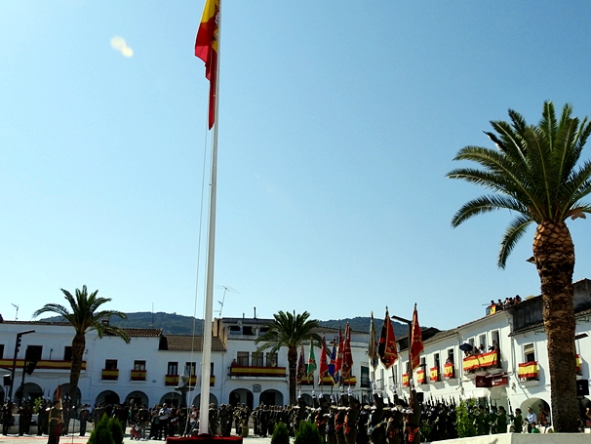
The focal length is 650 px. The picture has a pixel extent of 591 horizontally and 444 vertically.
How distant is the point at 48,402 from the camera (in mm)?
38413

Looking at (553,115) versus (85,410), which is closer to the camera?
(553,115)

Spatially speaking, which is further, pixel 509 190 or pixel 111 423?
pixel 509 190

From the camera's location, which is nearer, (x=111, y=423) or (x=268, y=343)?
(x=111, y=423)

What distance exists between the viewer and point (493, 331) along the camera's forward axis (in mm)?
37803

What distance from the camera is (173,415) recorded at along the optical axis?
31871mm

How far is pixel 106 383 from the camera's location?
5666cm

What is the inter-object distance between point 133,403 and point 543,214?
1441 inches

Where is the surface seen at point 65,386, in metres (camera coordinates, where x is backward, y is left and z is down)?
(-53.45, 18.59, 13.38)

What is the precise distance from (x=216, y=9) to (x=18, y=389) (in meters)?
50.6

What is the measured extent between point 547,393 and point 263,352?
3293 cm

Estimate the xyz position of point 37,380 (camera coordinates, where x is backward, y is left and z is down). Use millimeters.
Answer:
(-56164, 21903, 13450)

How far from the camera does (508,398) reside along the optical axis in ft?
115

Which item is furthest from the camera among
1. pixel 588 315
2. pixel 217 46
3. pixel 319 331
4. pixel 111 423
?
pixel 319 331

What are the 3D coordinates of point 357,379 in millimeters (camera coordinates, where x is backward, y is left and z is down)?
(-63292, -6046, 15325)

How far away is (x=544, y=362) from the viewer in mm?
32246

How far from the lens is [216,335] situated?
66.4m

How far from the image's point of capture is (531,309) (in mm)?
34649

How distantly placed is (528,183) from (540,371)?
19397mm

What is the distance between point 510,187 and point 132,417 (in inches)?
1121

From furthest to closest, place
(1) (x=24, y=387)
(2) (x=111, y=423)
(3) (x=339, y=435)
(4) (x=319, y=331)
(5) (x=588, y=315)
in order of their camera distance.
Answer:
1. (4) (x=319, y=331)
2. (1) (x=24, y=387)
3. (5) (x=588, y=315)
4. (3) (x=339, y=435)
5. (2) (x=111, y=423)

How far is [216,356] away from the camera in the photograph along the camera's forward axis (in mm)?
59245

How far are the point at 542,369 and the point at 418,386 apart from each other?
1668cm
